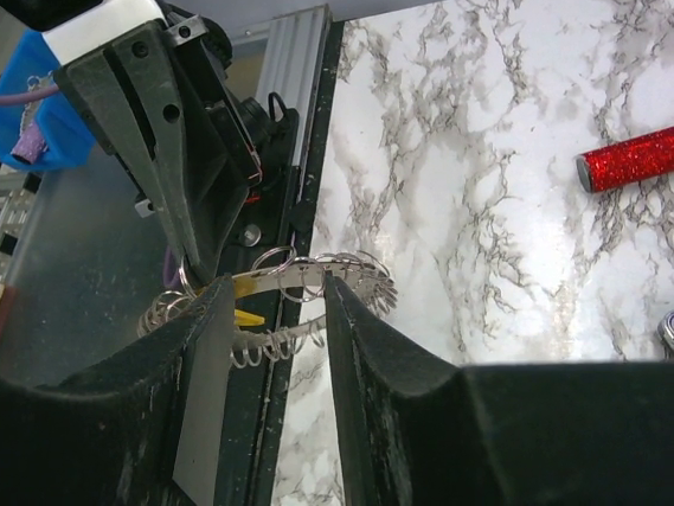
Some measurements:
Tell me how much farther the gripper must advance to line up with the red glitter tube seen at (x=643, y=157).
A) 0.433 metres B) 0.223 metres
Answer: B
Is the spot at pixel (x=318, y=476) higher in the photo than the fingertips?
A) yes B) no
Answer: B
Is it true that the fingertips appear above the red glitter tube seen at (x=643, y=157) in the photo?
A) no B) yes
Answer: A
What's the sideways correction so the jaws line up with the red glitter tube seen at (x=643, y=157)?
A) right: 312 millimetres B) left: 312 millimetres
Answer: A
